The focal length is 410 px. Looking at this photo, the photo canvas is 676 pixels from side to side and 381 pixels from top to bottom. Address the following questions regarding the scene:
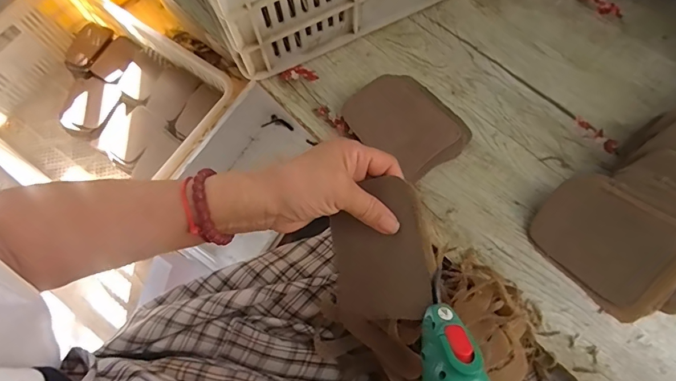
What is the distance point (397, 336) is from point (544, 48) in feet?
1.25

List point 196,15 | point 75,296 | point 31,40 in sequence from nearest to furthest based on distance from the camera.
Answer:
point 196,15 < point 75,296 < point 31,40

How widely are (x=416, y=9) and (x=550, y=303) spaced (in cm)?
37.2

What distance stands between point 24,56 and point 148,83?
1.470 feet

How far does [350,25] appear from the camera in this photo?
19.17 inches

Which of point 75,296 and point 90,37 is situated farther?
point 90,37

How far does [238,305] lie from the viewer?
0.39 m

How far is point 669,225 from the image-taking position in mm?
362

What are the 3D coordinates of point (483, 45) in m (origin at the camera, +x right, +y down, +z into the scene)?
(0.176, -0.175, 0.498)

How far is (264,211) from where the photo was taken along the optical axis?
29.9 centimetres

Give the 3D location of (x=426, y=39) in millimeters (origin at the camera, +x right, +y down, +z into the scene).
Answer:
(108, -186, 505)

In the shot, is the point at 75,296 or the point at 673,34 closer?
the point at 673,34

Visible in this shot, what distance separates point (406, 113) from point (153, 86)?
2.663ft

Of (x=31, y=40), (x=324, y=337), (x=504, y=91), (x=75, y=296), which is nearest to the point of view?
(x=324, y=337)

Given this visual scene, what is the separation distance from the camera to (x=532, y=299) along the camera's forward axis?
0.39 metres

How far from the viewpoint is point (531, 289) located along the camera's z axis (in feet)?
1.30

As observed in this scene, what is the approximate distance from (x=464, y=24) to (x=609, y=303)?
0.35m

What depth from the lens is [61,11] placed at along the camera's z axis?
1156mm

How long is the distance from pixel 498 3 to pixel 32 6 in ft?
3.99

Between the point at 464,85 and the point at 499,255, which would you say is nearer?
the point at 499,255

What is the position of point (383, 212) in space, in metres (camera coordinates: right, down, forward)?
(0.035, 0.017, 0.315)

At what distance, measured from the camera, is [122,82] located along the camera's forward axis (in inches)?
41.46

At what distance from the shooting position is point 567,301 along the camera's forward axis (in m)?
0.39
